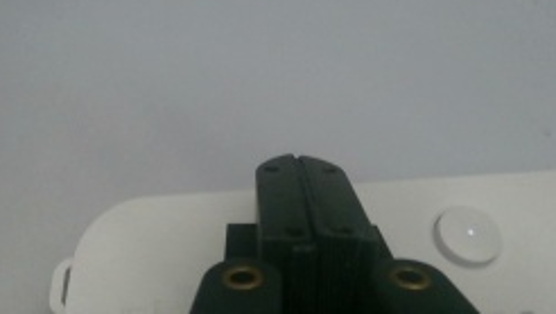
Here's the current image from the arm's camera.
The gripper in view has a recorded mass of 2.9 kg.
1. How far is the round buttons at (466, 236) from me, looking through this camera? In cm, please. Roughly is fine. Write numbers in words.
Twelve centimetres
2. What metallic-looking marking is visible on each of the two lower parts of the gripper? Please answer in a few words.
A brass-coloured ring
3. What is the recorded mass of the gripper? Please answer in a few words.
2.9 kg
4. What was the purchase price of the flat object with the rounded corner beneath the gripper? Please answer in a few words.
The photo cannot show that
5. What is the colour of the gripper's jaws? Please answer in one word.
Black
